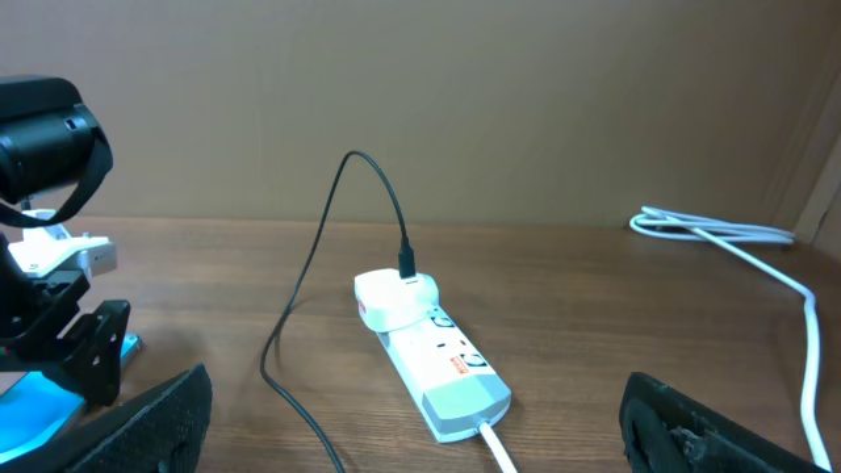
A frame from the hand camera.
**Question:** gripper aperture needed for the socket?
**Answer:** 65 millimeters

